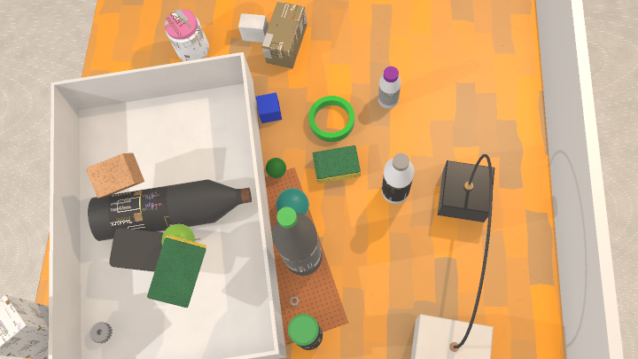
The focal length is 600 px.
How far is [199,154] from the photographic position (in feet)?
4.253

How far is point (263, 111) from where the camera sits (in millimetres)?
1274

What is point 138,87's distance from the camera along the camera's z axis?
4.252ft

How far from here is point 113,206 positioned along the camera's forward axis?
3.860 feet

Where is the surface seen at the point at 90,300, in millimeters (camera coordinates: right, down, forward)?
(-453, 241, 1208)

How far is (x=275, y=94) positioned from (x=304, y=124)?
90 millimetres

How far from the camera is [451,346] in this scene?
1041 mm

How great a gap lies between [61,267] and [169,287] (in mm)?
233

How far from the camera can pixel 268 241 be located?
3.801 ft

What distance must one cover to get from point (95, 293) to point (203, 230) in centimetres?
24.4

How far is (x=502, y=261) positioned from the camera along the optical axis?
1186 mm

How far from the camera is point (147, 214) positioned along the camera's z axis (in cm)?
117.1

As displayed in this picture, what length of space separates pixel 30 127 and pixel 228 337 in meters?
1.609

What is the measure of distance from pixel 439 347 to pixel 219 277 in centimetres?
44.8

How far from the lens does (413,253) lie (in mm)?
1202

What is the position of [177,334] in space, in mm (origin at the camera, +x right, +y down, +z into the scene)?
(-273, 300, 1176)

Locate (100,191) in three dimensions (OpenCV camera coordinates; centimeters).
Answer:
(-41.3, 2.2, 114.6)
